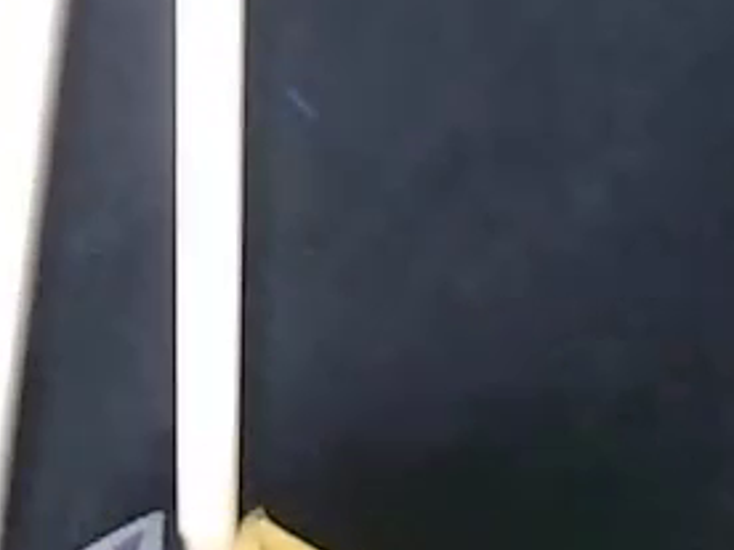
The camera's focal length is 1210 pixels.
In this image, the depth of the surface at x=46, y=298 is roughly 14.0 centimeters.
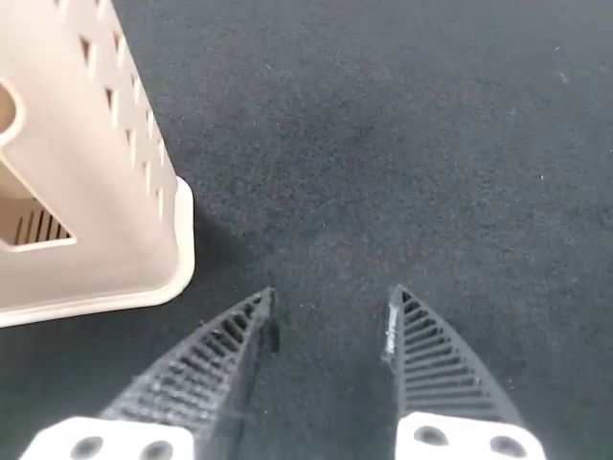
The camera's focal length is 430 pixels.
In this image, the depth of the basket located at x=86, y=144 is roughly 11.1 centimeters.
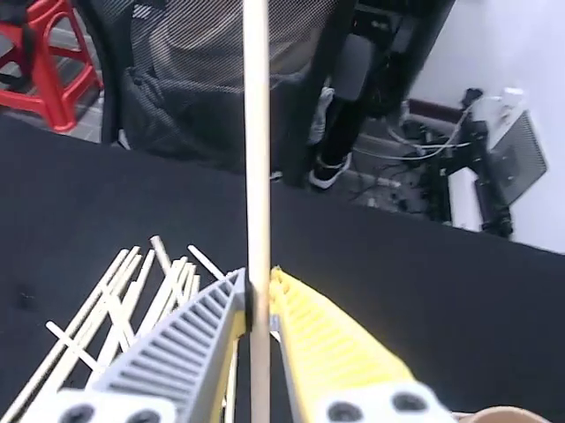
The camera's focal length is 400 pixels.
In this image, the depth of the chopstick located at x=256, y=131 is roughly 12.0 centimeters.
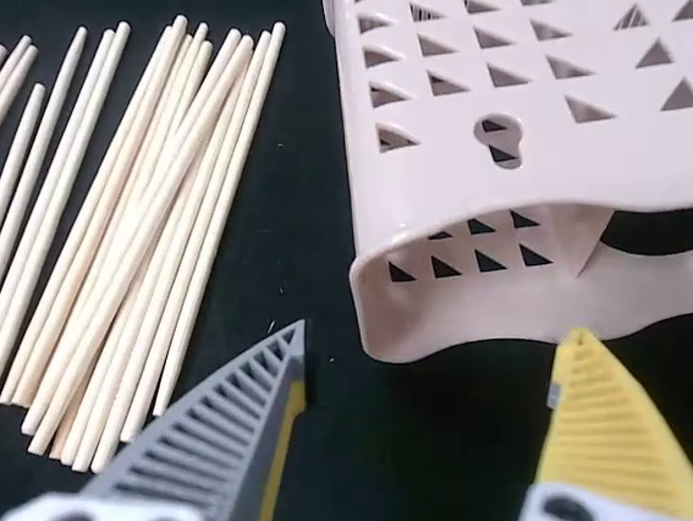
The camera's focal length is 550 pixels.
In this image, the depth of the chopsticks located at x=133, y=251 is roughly 21.3 centimeters.
